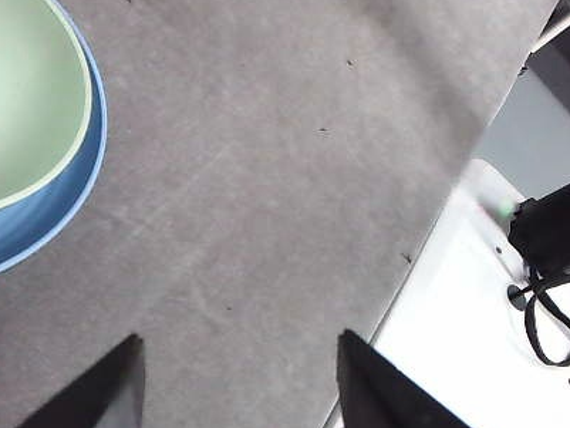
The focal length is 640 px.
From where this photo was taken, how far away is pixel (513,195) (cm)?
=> 56.2 cm
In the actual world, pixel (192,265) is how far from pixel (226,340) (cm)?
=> 4.4 cm
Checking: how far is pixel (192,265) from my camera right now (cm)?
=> 34.9 cm
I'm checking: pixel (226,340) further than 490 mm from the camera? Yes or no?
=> no
